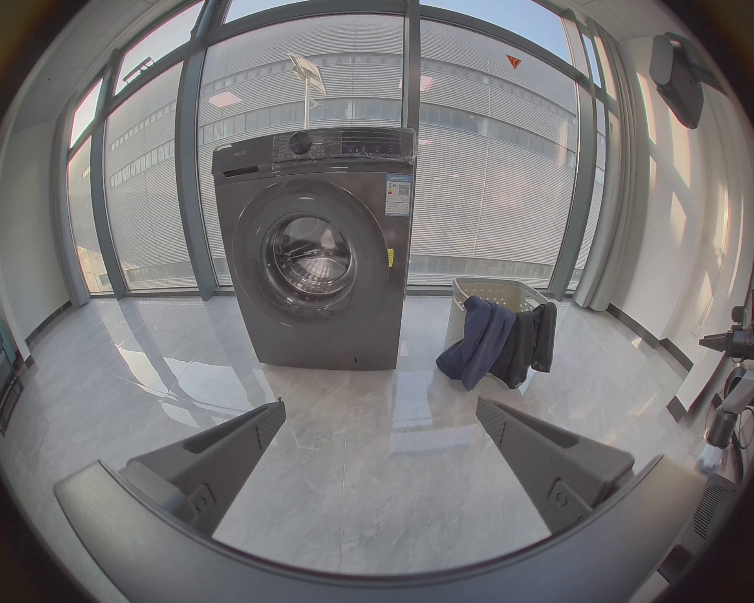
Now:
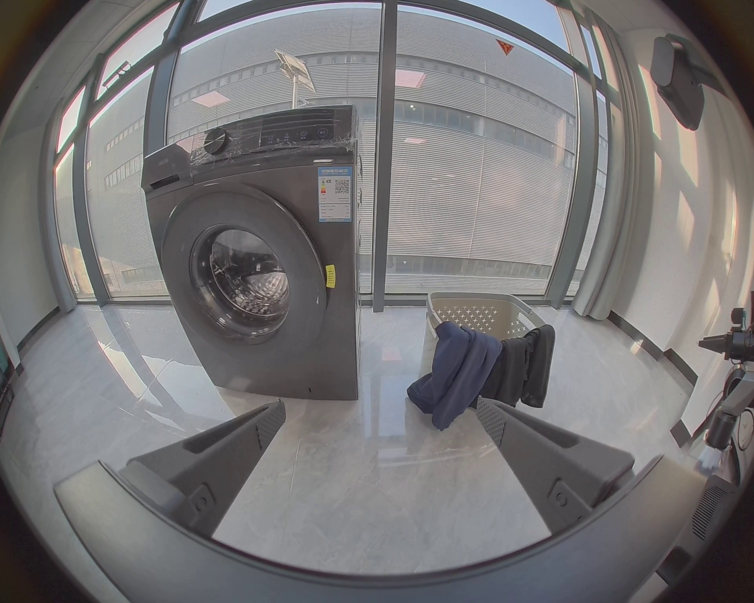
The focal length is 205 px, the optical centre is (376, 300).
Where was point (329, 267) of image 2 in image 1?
[389, 251]
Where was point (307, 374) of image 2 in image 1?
[356, 344]
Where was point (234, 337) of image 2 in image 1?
[296, 311]
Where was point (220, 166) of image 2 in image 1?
[303, 164]
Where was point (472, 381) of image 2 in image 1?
[494, 344]
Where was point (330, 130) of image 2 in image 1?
[398, 147]
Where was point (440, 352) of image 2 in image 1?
[469, 320]
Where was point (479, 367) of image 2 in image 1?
[499, 333]
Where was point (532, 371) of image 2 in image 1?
[540, 339]
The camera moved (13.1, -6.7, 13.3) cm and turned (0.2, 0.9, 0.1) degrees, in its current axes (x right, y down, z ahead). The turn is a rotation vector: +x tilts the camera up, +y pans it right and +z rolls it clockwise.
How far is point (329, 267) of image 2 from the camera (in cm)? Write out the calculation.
In image 1: (389, 251)
Lens distortion: small
Corrected for the turn = (389, 251) rotated by (-0.2, -0.9, -0.1) degrees = (386, 252)
Parallax in x = 386 − 329 = 57 px
Pixels from centre = 386 − 376 = 10 px
Depth = (focal length × move right − pixels from centre × move ahead) / parallax = (205 × 13.1 − 10 × 13.3) / 57 = (2685.5 − 133) / 57 = 2552.5 / 57 = 44.8 cm
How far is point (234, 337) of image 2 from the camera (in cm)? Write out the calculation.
In image 1: (296, 311)
Lens distortion: too large to triangulate
Depth by eye ≈ 50.1 cm
